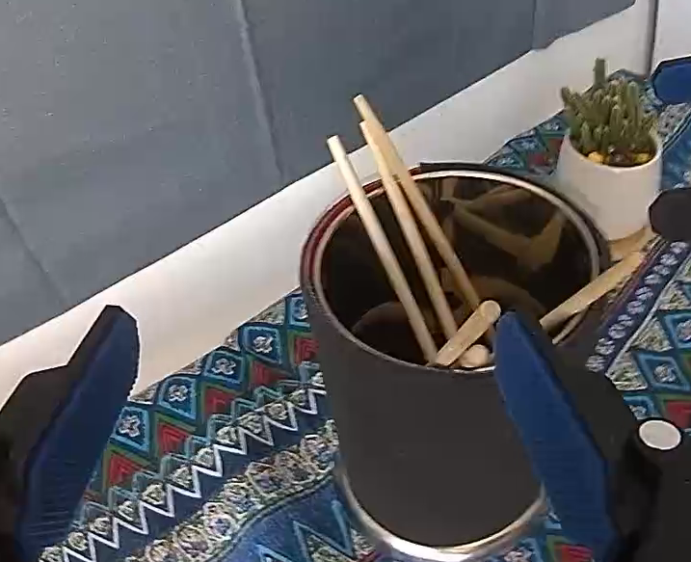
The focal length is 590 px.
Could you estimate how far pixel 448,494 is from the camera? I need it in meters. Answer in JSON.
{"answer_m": 0.224}
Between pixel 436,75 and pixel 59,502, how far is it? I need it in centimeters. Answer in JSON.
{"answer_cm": 51.2}
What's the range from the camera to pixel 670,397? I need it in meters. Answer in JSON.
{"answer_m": 0.315}
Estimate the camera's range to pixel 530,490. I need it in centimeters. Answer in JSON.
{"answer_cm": 25.7}
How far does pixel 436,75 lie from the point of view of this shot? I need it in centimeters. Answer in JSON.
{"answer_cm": 52.3}
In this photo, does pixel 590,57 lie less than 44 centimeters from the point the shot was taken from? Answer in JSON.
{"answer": false}
